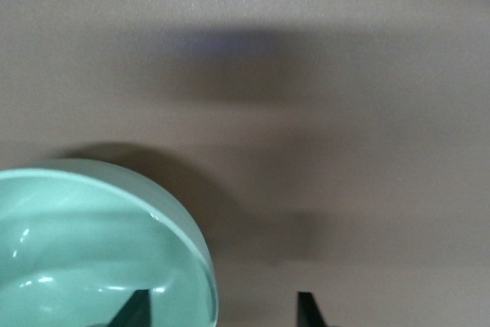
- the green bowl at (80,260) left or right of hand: left
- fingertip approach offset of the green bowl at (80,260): 1.1 in
